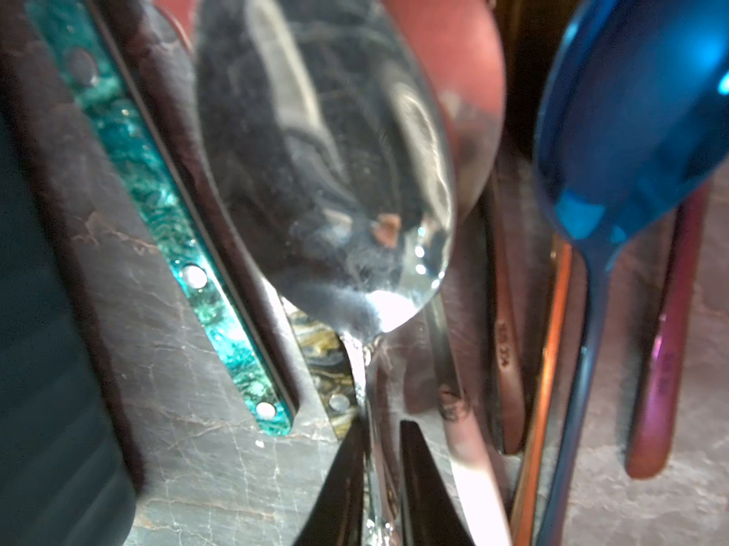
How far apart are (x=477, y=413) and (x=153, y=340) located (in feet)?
0.364

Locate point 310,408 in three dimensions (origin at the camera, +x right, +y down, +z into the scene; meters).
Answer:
(-0.019, 0.044, 0.110)

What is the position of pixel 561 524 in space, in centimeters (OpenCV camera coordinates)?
(7.4, 8.8, 11.2)

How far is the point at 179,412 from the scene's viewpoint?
4.73 inches

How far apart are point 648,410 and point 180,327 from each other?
146mm

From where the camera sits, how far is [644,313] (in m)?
0.079

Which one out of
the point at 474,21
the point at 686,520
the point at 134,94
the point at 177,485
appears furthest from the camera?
the point at 177,485

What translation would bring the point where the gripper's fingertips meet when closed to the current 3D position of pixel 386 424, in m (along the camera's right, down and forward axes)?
(0.002, 0.000, 0.012)

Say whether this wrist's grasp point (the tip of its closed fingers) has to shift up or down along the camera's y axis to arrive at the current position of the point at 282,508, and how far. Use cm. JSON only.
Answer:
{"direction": "down", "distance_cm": 4.5}

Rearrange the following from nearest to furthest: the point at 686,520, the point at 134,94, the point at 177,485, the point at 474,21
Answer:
the point at 474,21
the point at 134,94
the point at 686,520
the point at 177,485

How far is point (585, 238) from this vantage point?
0.199ft

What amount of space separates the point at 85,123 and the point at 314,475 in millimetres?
129

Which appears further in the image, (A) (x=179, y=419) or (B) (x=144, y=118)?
(A) (x=179, y=419)

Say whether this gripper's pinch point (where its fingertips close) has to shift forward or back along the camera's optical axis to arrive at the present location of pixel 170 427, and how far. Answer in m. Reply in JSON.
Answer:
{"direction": "forward", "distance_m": 0.028}

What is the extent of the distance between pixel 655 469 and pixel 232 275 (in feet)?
0.477

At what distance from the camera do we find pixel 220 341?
93mm

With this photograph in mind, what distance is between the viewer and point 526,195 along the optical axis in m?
0.072

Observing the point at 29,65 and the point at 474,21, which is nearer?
the point at 474,21

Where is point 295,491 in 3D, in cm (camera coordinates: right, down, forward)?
(-2.8, 8.4, 12.9)

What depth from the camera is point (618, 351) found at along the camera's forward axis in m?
0.084

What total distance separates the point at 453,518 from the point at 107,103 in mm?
111

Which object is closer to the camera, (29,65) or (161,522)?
(29,65)

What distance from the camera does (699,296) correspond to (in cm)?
7.6

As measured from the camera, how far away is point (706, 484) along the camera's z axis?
0.098 meters

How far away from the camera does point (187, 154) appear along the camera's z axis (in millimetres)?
82

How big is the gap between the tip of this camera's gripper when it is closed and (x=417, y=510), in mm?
30

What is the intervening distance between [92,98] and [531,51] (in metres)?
0.094
